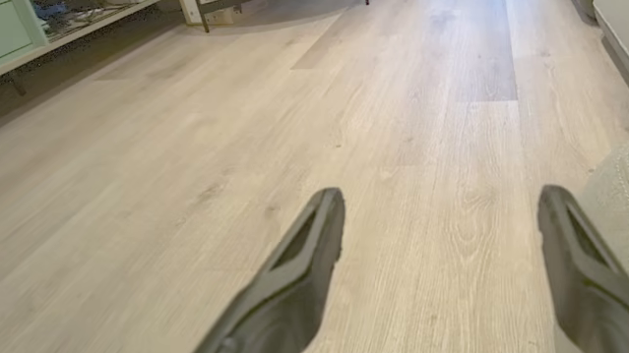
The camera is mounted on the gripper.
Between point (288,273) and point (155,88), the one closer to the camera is point (288,273).
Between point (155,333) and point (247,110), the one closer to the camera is point (155,333).
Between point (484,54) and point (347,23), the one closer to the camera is point (484,54).
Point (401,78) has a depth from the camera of 1.4 metres.
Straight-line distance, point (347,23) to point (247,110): 0.8 metres.
